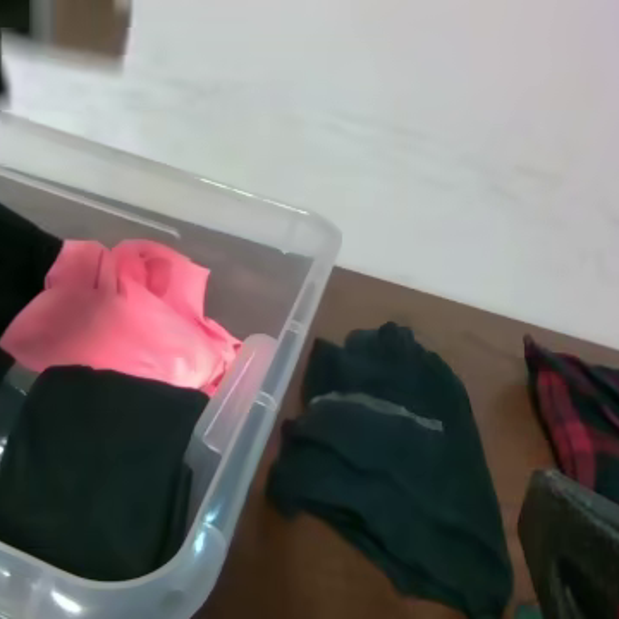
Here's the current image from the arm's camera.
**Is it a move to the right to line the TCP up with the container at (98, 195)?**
Nope

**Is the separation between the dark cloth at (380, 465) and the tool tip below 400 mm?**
Yep

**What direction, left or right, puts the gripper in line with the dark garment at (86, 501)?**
Left

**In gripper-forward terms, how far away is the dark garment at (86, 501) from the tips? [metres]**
Around 0.075 m

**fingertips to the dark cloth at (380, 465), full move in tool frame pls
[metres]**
Right: 0.075 m, down: 0.139 m and forward: 0.177 m

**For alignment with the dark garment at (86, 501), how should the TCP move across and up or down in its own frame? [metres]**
Left: 0.055 m and down: 0.070 m

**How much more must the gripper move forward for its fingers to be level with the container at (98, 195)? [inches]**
Around 12.4 in

